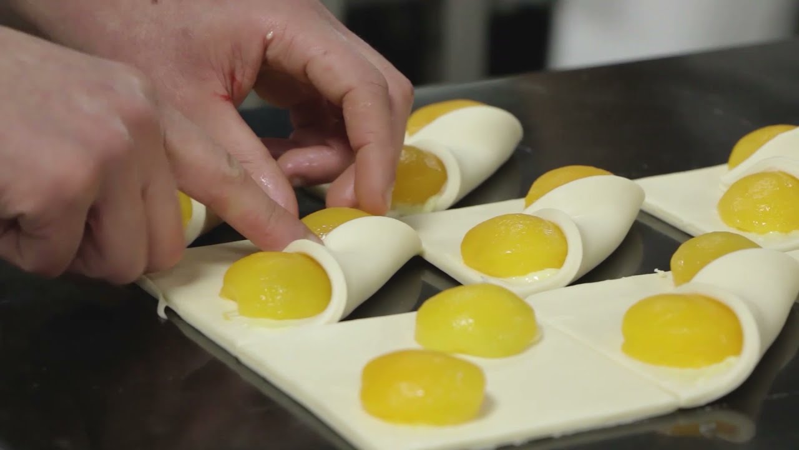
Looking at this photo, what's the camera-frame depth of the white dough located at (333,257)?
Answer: Approximately 635 millimetres.
